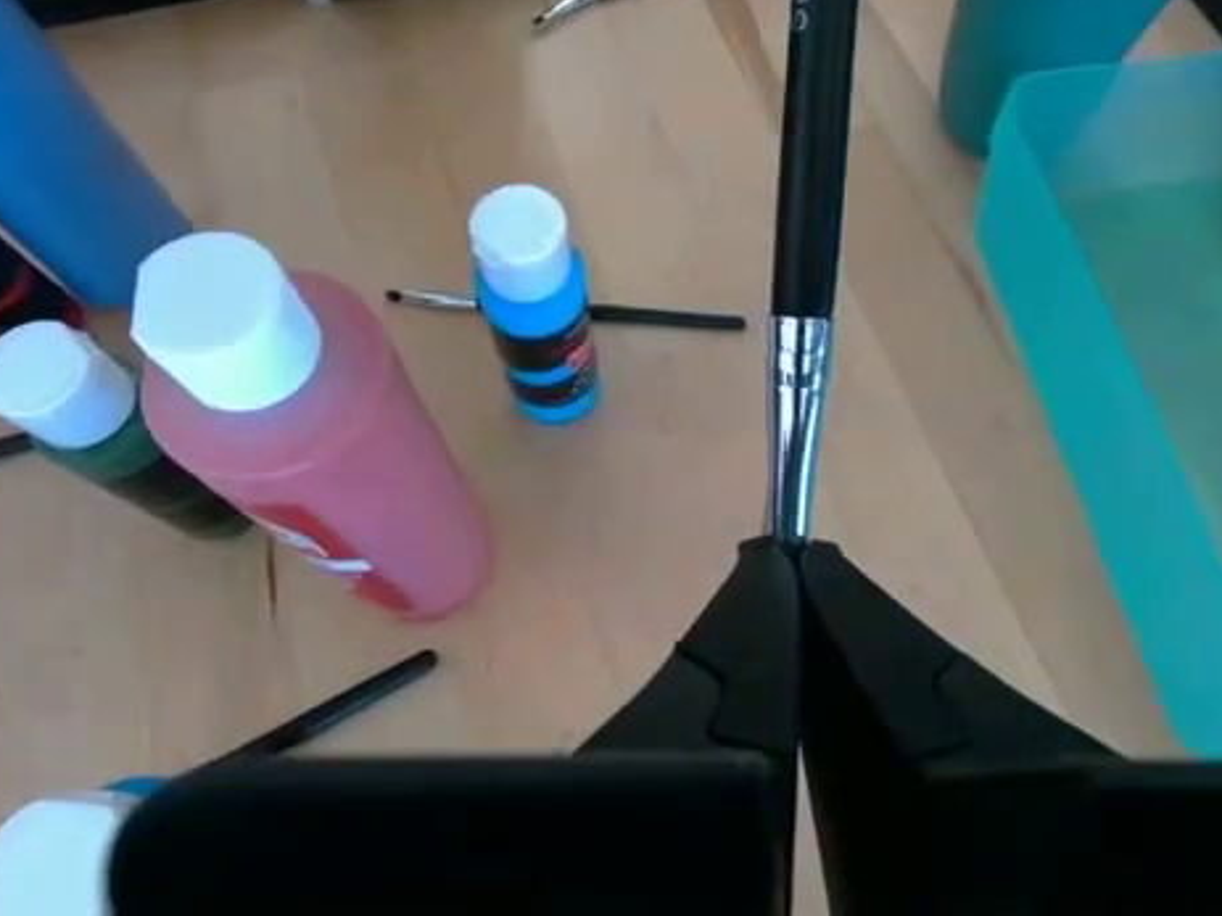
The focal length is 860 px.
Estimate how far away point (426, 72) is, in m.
0.387
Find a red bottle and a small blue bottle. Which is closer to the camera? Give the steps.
Red bottle: at (312, 455), depth ≈ 16.9 cm
Small blue bottle: at (529, 294), depth ≈ 24.7 cm
Compare the depths: 16.9 < 24.7
Answer: red bottle
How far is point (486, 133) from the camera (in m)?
0.375
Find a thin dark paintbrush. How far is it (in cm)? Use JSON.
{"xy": [806, 178], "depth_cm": 10.3}
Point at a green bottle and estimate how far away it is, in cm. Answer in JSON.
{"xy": [91, 415], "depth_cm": 22.3}
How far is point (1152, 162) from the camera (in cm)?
37.2
